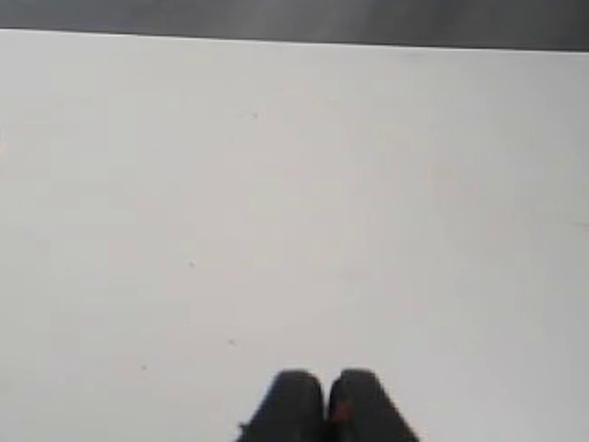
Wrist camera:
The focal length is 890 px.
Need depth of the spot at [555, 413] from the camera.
I'd estimate 372 millimetres.

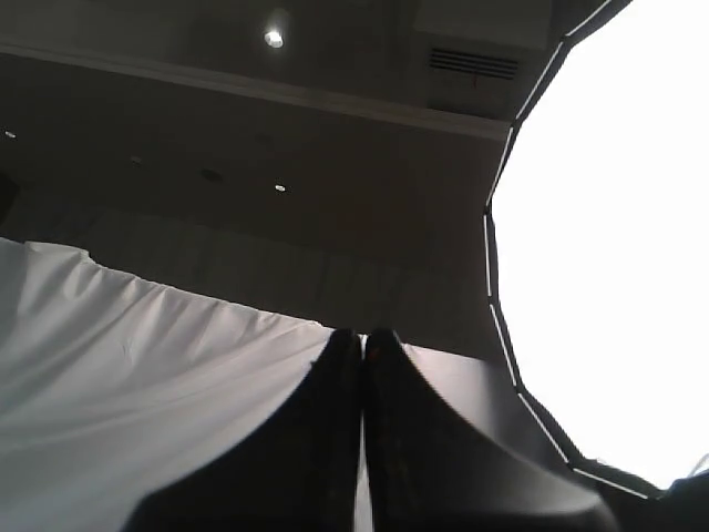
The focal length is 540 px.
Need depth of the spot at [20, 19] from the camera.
I'd estimate 4278 millimetres.

